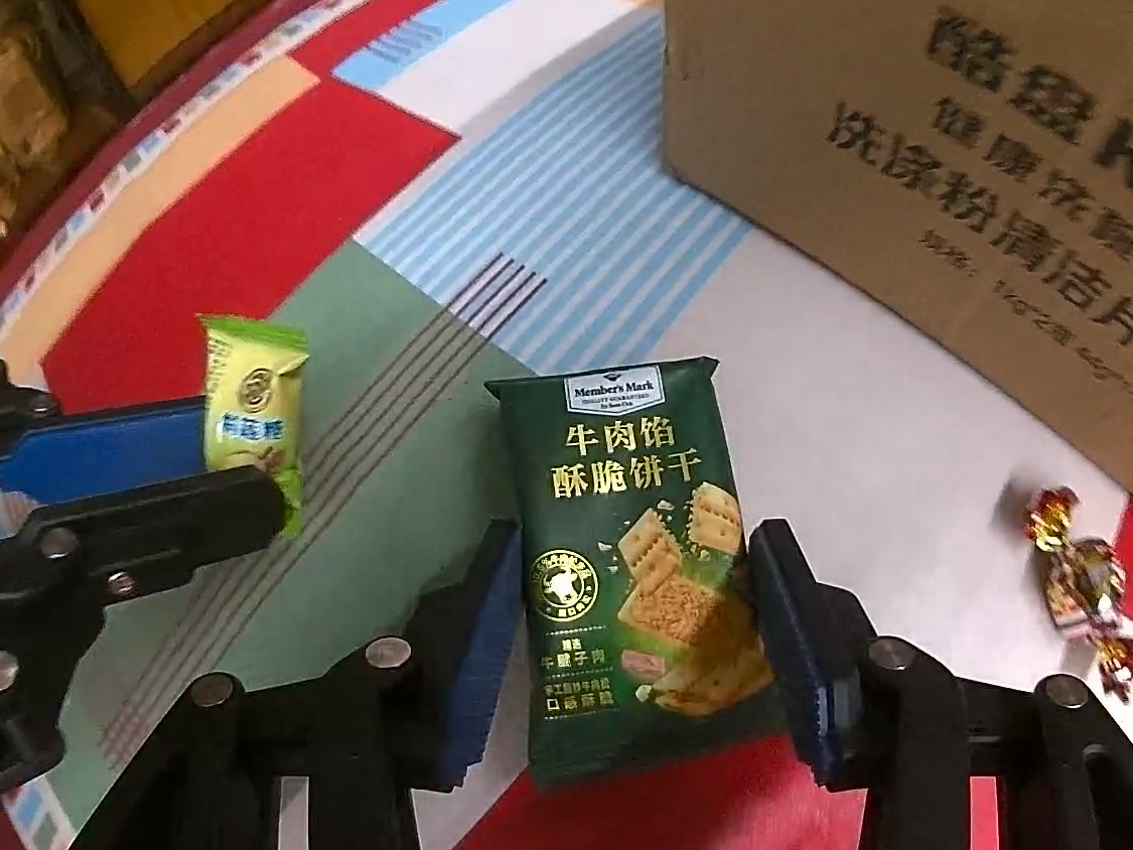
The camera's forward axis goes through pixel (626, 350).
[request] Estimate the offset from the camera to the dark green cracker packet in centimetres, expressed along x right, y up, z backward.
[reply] (0.1, -4.7, -10.3)
